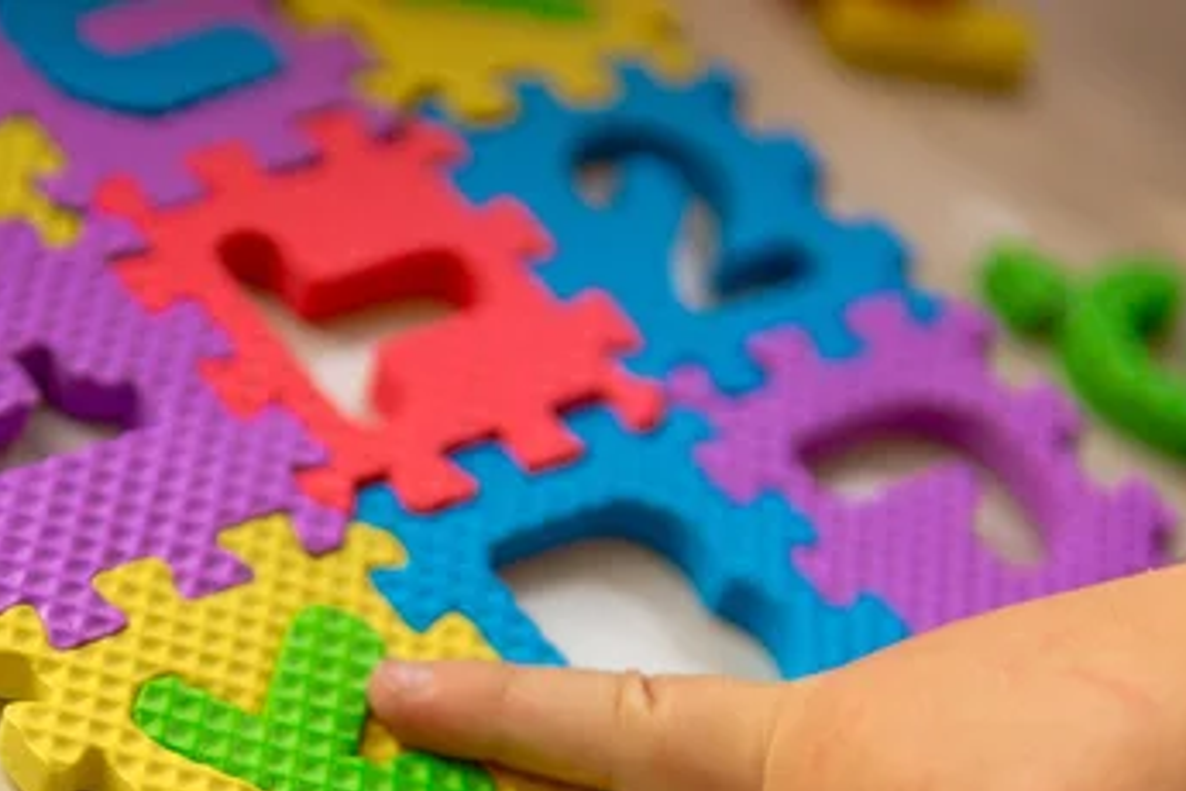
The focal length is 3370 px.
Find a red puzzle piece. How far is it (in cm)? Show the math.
Location: (366, 266)
Edges: (111, 183), (648, 424)
Apparent size = √((648 - 111)² + (424 - 183)²) = 589 px
Real size ≈ 7.5 cm
Distance from the camera = focal length × real size / apparent size = 3370 × 7.5 / 589 = 42.9 cm
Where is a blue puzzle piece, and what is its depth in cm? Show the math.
Location: (634, 514)
Edges: (366, 493), (902, 637)
Apparent size = √((902 - 366)² + (637 - 493)²) = 555 px
Real size ≈ 6.9 cm
Distance from the camera = focal length × real size / apparent size = 3370 × 6.9 / 555 = 41.9 cm
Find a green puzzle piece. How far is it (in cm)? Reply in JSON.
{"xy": [317, 761], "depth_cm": 38.1}
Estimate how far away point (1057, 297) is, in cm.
47.1
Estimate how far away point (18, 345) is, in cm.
40.7
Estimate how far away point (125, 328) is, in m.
0.414
